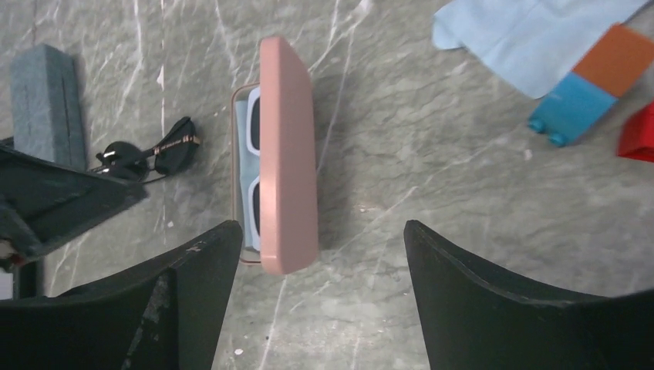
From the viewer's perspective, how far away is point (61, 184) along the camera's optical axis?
0.226 metres

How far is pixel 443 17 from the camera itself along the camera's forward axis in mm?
262

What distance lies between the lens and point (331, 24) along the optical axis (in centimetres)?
30.5

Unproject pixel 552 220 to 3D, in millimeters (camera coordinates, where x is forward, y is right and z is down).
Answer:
(233, 154, 26)

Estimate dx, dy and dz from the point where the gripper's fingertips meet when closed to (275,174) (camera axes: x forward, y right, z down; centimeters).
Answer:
(6.3, -3.1, -2.4)

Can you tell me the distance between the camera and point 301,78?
25.1 centimetres

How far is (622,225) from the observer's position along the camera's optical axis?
219 millimetres

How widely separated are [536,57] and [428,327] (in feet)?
0.743

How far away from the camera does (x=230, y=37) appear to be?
0.342m

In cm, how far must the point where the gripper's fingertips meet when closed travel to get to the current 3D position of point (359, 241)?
13.3

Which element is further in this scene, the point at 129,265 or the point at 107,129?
the point at 107,129

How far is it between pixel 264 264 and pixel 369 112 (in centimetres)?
15.3

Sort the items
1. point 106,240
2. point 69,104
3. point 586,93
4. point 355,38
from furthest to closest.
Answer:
1. point 69,104
2. point 106,240
3. point 355,38
4. point 586,93

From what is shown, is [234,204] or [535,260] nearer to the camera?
[535,260]

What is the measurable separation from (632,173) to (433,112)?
0.452ft

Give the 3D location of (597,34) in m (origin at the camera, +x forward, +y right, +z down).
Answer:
(0.231, 0.185, -0.104)

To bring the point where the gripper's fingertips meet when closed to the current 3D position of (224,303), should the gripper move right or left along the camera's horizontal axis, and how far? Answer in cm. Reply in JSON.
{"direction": "left", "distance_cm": 3.6}

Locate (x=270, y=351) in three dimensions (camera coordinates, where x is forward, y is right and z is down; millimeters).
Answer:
(291, -55, 147)

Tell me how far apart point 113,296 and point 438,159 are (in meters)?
0.237

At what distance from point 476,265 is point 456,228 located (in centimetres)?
17.1

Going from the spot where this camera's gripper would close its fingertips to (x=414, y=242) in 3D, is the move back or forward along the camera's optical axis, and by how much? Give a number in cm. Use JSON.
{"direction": "back", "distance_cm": 1.9}

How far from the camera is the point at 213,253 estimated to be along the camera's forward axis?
0.375 feet

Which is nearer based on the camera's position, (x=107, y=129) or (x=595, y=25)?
(x=595, y=25)

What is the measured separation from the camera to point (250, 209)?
29.5cm

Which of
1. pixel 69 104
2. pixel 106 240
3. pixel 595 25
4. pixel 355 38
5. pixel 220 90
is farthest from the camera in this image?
pixel 69 104

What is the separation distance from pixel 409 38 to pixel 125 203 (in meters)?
0.262

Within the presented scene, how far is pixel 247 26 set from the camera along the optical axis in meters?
0.336
